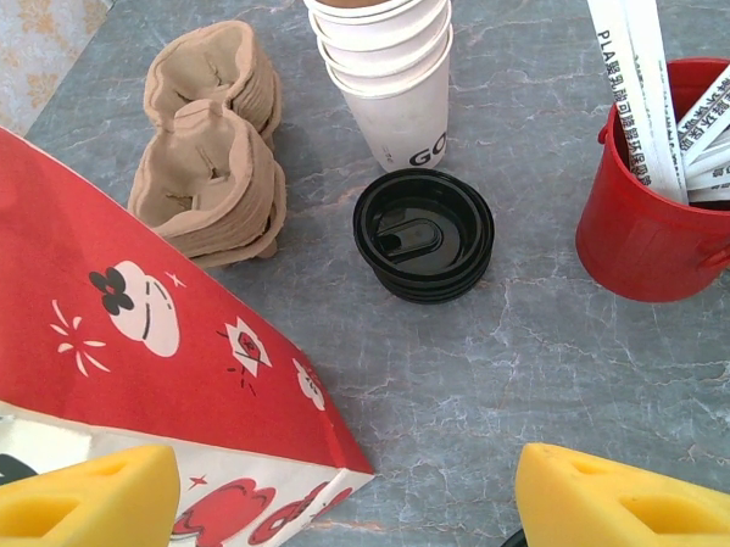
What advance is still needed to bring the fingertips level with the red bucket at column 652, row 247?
That'd be 173mm.
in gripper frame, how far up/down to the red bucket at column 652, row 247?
It's 22mm down in the gripper's frame.
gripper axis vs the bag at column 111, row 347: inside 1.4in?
No.
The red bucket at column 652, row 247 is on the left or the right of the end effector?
Right, no doubt.
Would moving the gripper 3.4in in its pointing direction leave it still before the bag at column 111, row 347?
No.
